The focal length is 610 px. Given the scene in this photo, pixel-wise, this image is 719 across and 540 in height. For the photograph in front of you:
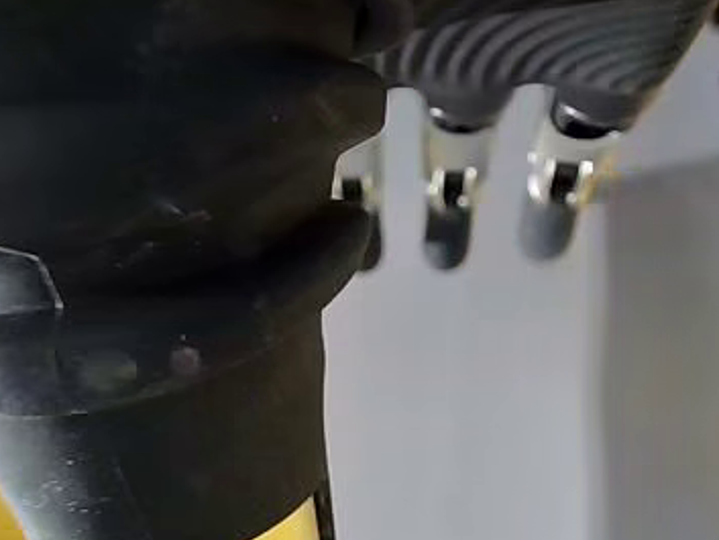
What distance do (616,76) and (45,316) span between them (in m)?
0.09

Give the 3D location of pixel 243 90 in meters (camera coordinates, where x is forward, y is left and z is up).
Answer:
(0.063, 0.011, 0.018)

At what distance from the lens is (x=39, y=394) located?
0.06 metres

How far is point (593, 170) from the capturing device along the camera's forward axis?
15.6 cm

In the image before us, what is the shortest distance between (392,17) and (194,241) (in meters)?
0.04

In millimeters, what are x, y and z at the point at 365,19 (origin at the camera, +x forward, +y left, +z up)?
(77, -1, 30)

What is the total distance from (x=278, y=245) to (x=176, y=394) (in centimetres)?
2.0

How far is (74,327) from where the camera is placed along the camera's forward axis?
0.06m

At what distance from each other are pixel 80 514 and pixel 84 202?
0.132 feet

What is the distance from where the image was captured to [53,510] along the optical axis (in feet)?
0.24

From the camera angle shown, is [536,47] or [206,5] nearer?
[206,5]

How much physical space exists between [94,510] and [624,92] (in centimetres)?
10.4

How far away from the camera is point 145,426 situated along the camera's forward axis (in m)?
0.07

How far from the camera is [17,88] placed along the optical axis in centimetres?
5.1

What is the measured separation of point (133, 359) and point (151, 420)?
0.034ft

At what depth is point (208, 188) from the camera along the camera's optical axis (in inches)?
2.52

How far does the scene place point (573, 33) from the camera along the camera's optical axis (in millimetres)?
96

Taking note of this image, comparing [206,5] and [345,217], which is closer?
[206,5]

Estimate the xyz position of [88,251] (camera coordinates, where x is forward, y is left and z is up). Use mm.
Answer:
(62, 27, 2)

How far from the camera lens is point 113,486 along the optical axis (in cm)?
7.2

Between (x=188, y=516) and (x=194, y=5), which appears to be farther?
(x=188, y=516)
